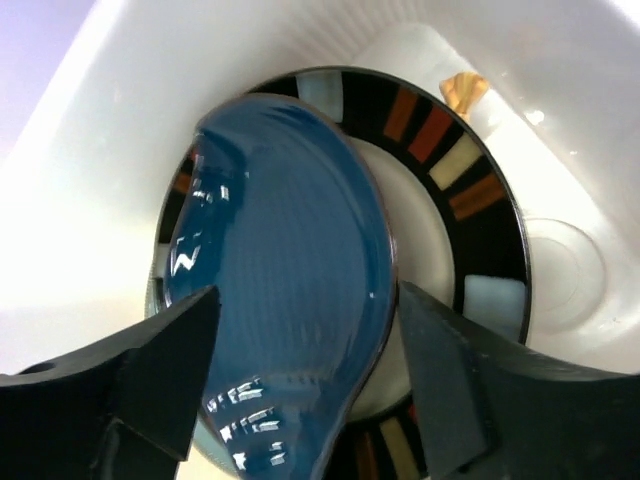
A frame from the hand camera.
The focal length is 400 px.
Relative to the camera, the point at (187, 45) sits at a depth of nineteen centimetres.
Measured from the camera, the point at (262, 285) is twenty centimetres away.
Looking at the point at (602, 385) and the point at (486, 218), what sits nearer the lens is the point at (602, 385).
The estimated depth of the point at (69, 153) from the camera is twenty-one centimetres.
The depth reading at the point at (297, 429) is eighteen centimetres.
